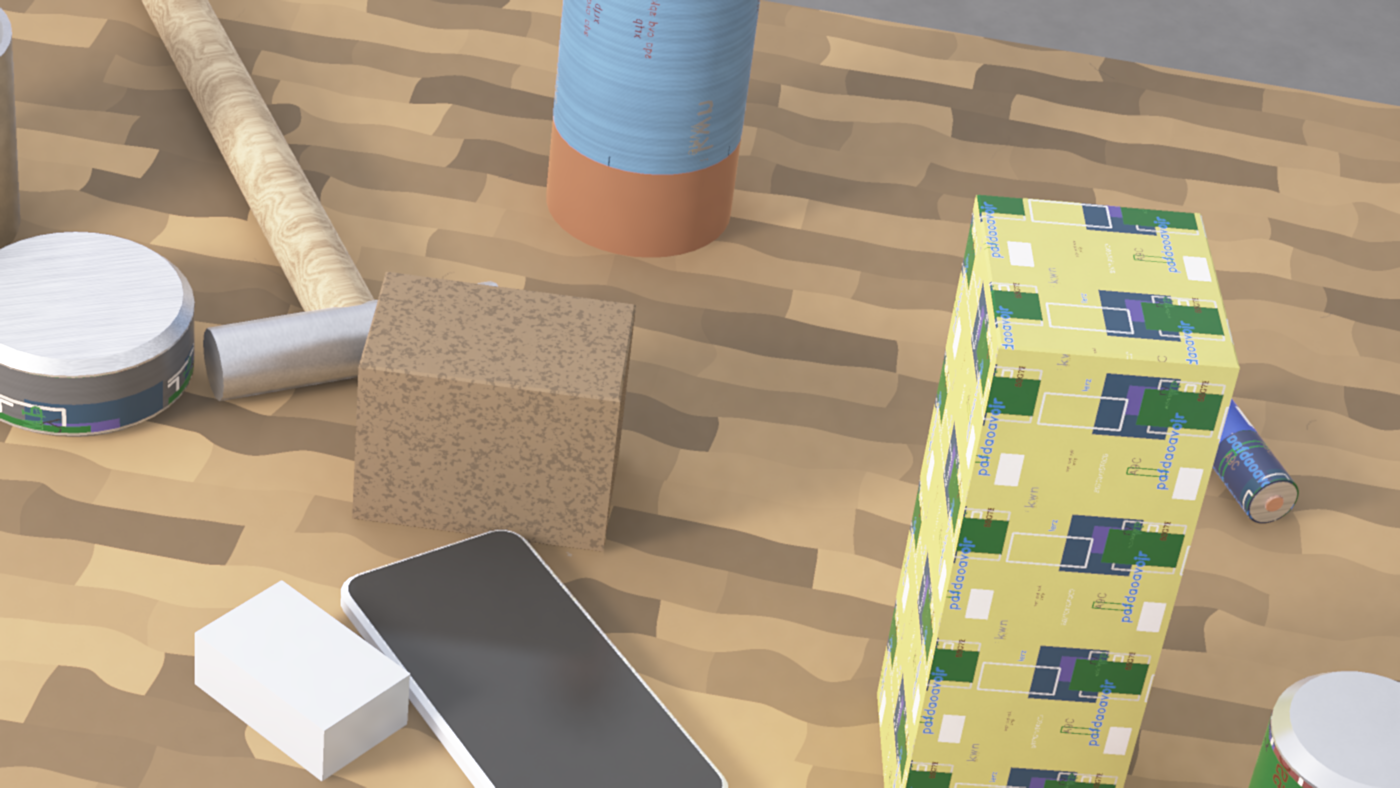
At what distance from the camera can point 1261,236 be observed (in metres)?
1.218

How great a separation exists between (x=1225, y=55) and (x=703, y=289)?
7.088 feet

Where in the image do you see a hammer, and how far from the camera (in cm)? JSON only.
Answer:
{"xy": [281, 218], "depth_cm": 111.4}

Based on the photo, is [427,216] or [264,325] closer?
[264,325]

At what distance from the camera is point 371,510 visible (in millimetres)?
1011

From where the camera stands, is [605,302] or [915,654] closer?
[915,654]

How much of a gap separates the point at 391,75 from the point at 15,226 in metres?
0.194

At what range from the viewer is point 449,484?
100.1cm

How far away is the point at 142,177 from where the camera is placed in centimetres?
116.5

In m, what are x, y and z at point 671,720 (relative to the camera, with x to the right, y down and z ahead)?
(-0.009, 0.106, 0.941)

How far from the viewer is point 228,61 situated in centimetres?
119.3

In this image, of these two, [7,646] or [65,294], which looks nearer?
[7,646]

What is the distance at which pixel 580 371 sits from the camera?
983mm

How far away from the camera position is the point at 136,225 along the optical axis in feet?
3.737

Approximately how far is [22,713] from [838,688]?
10.51 inches

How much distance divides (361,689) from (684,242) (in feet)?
0.998

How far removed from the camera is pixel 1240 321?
1167 millimetres

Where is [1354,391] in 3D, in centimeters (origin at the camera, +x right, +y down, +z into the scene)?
(25.7, -0.1, 113.8)
